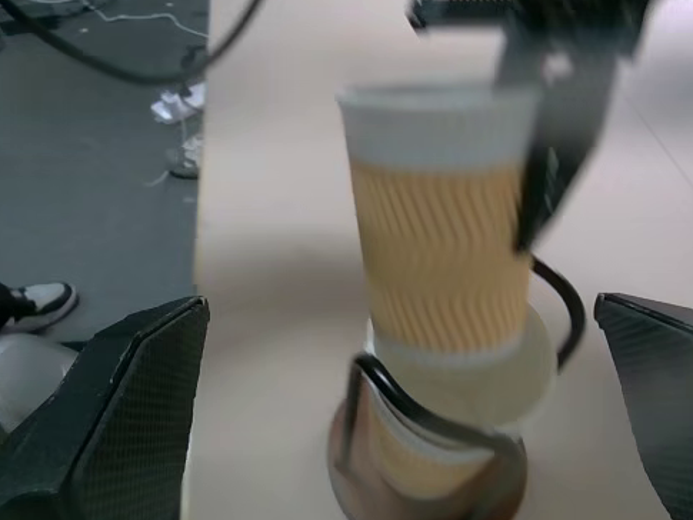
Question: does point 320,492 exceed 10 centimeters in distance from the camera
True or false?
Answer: true

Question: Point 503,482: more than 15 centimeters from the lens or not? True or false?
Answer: true

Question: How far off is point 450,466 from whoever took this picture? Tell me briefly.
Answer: Point 450,466 sits about 22.8 centimeters away.

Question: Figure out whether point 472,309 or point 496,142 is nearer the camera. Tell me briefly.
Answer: Closer: point 496,142

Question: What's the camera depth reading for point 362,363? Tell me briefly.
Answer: About 20.4 centimeters from the camera.

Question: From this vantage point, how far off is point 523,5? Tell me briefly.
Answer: Its depth is about 16.2 centimeters.

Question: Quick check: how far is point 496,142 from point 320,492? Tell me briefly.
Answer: Looks like 20.2 centimeters.

